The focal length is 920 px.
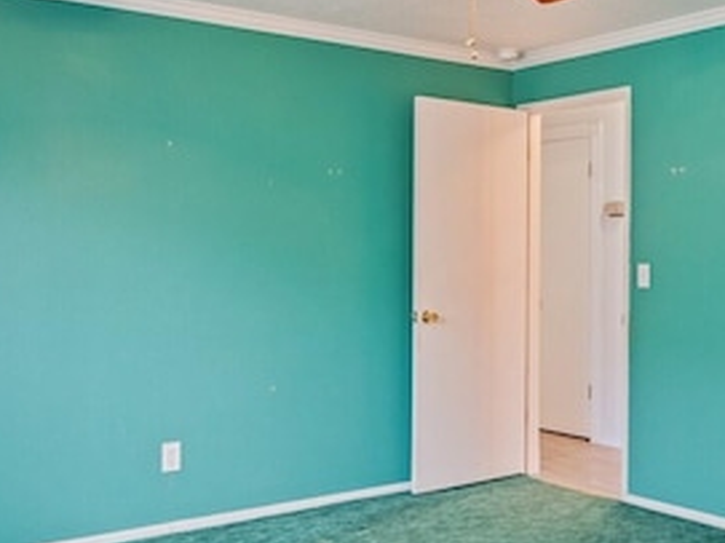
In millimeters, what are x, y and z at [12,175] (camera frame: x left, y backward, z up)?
(1374, -3902, 387)

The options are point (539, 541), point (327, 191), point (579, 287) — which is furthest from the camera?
point (579, 287)

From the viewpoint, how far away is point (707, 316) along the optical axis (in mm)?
4059

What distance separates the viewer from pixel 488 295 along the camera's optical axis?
4931 mm

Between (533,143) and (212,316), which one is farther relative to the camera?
(533,143)

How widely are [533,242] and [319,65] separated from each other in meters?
1.55

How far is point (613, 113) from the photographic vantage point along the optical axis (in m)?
5.80

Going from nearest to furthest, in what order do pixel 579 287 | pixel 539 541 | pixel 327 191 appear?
pixel 539 541 → pixel 327 191 → pixel 579 287

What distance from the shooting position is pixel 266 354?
4.45m

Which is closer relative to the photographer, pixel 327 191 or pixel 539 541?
pixel 539 541

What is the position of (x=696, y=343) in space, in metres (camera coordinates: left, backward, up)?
(-1.55, -4.11, -0.34)

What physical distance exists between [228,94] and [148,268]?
872 mm

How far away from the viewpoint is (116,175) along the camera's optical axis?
4.09 meters

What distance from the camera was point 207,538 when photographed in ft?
13.5

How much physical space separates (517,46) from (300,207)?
1.46 m

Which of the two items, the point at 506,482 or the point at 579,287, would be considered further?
the point at 579,287

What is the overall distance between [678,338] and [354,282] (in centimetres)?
162

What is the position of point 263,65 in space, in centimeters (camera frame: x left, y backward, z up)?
(45, -441, 97)

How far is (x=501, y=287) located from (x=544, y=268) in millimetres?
1468

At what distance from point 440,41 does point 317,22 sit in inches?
28.0

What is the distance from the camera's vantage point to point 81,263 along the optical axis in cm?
403

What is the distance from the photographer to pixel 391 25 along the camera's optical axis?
4.46m

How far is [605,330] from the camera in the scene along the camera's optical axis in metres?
5.97
